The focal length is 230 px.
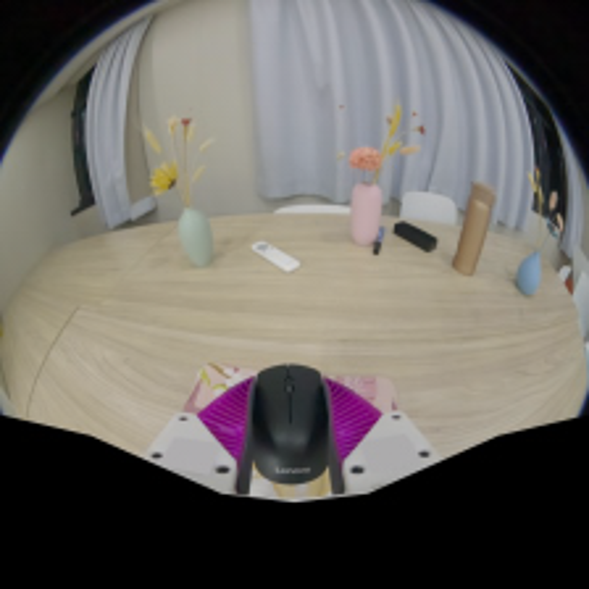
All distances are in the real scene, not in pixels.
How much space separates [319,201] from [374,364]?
983 millimetres

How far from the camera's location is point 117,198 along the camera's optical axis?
958 mm

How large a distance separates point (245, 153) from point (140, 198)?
2.192ft

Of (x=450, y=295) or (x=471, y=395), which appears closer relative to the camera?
(x=471, y=395)

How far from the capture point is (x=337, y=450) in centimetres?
7.7

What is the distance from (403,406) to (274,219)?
61.1 cm

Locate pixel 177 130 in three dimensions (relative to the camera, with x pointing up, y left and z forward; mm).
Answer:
(837, 601, 826)

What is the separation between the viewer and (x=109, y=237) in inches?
30.23

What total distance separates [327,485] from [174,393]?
0.222 m

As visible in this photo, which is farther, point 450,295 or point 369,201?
point 369,201

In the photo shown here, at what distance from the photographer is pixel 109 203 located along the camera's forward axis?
0.922 meters

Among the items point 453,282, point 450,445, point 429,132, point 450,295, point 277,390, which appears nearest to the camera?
point 277,390

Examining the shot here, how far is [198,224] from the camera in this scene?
1.384ft

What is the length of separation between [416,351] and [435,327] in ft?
0.220

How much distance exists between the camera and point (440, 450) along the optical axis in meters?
0.175

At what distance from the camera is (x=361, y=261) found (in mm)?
477

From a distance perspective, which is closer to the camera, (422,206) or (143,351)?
(143,351)

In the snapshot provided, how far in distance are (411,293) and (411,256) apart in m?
0.146

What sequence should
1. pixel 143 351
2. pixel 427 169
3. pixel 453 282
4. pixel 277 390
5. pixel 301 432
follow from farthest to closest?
pixel 427 169 → pixel 453 282 → pixel 143 351 → pixel 277 390 → pixel 301 432

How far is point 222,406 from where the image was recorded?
0.109 meters

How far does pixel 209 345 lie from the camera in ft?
1.056

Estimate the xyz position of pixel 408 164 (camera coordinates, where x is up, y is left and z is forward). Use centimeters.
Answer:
(59.6, -52.5, 84.0)

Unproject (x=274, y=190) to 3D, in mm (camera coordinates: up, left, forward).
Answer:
(488, 95, 1012)
